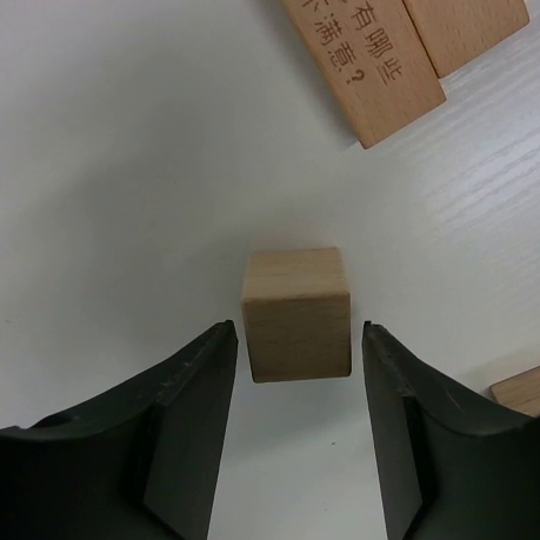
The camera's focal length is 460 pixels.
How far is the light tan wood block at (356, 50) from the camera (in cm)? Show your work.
True size ≈ 2.4 cm
Edges: (321, 70), (411, 20)
Size in pixels = sqrt((411 - 321)^2 + (70 - 20)^2) = 103 px
Distance = focal length * true size / size in pixels = 460 * 2.4 / 103 = 10.7 cm
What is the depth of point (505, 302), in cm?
16.3
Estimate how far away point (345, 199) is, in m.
0.142
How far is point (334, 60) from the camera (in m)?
0.111
